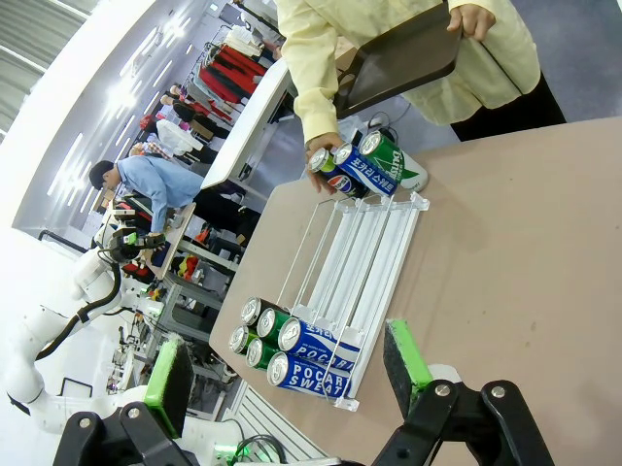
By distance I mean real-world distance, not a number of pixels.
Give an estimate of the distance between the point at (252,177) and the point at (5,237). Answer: Approx. 303.9cm.
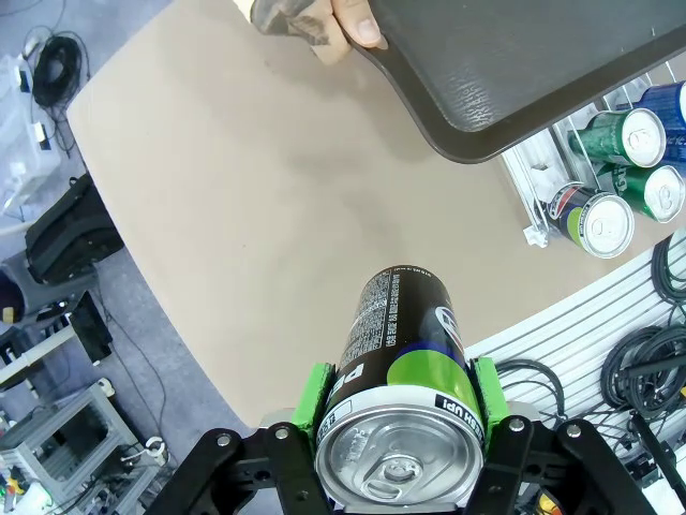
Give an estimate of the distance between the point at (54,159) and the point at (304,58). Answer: Approx. 167.4cm.
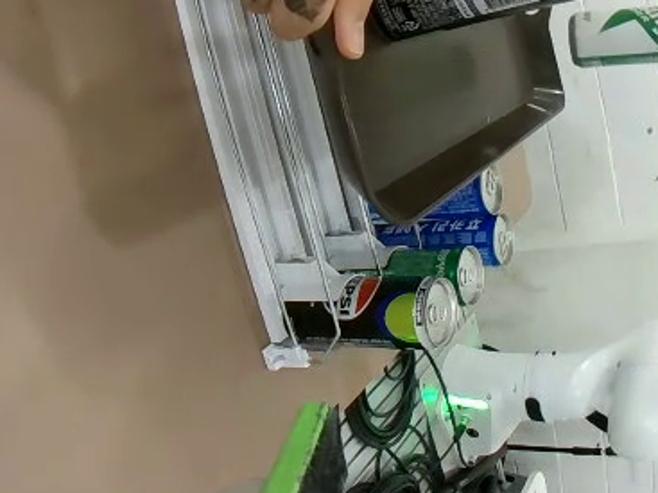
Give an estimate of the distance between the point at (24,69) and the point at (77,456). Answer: Approx. 24.5cm.
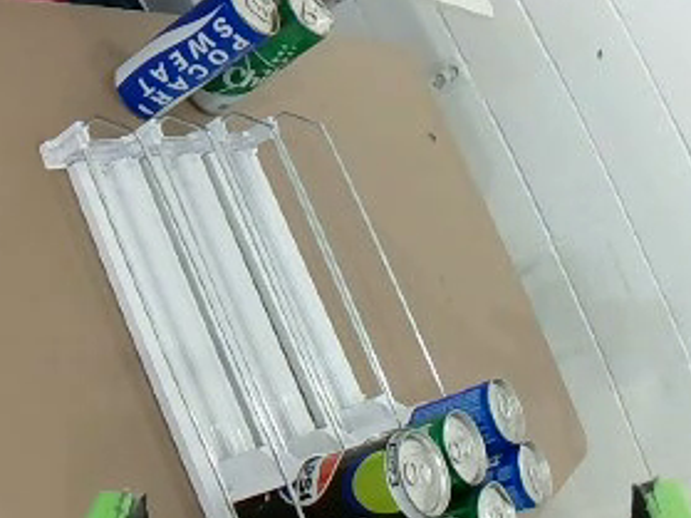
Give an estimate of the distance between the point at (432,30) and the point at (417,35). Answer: Approx. 4.3cm.
